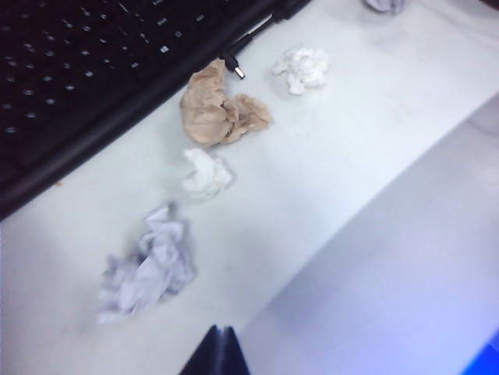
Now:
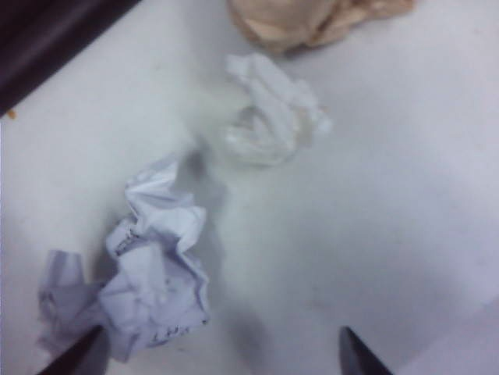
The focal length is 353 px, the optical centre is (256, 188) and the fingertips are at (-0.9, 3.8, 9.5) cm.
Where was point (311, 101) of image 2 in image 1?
[222, 167]
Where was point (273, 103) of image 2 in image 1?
[204, 168]
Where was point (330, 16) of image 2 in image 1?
[230, 131]
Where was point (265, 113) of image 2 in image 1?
[200, 173]
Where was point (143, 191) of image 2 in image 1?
[153, 219]
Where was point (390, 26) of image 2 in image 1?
[260, 134]
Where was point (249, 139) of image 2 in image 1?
[194, 184]
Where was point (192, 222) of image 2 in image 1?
[178, 229]
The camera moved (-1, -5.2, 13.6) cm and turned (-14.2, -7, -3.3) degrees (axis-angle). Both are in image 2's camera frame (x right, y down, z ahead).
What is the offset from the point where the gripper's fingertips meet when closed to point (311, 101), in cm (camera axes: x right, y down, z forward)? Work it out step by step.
Same point in image 1: (222, 167)
Lens distortion: small
With the camera's turn undone = (222, 167) rotated by (14.2, 7, 3.3) degrees = (269, 75)
Shift in x = 269 − 311 = -42 px
Pixels from centre = 269 − 256 = 13 px
Depth = (focal length × move right − pixels from centre × move ahead) / shift = (353 × (-1) − 13 × 13.6) / (-42) = (-353 − 176.8) / (-42) = -529.8 / (-42) = 12.6 cm
Right of the camera = (x − centre x) × depth / focal length = (311 − 256) × 12.6 / 353 = 2.0 cm
Down from the camera = (y − centre y) × depth / focal length = (101 − 188) × 12.6 / 353 = -3.1 cm
Offset = (right, down, depth) − fingertips = (2.0, -3.1, 12.6) − (-0.9, 3.8, 9.5) = (2.9, -6.9, 3.1) cm
Would the fingertips close on that exact spot? no
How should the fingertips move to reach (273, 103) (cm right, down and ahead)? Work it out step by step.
Same point in image 1: (204, 168)
Lens distortion: small
With the camera's turn undone = (204, 168) rotated by (14.2, 7, 3.3) degrees = (250, 76)
Shift in y = 76 − 103 = -27 px
Pixels from centre = 76 − 188 = -112 px
Depth = (focal length × move down − pixels from centre × move ahead) / shift = (353 × (-5.2) − (-112) × 13.6) / (-27) = (-1835.6 − (-1523.2)) / (-27) = -312.4 / (-27) = 11.6 cm
Right of the camera = (x − centre x) × depth / focal length = (273 − 256) × 11.6 / 353 = 0.6 cm
Down from the camera = (y − centre y) × depth / focal length = (103 − 188) × 11.6 / 353 = -2.8 cm
Offset = (right, down, depth) − fingertips = (0.6, -2.8, 11.6) − (-0.9, 3.8, 9.5) = (1.5, -6.6, 2.1) cm
Would the fingertips close on that exact spot? no
